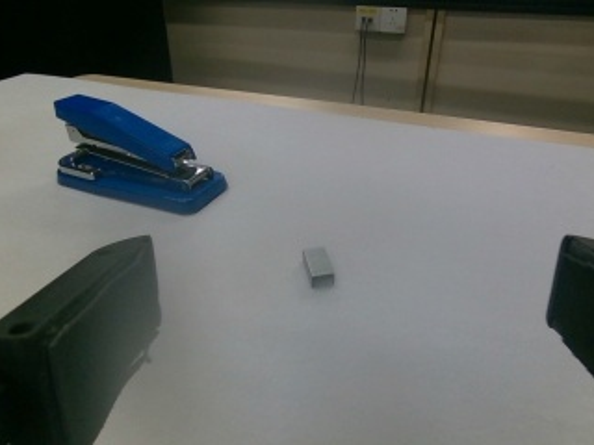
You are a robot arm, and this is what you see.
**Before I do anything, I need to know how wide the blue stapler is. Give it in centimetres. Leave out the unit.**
5.7

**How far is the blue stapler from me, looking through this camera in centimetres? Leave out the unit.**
29.1

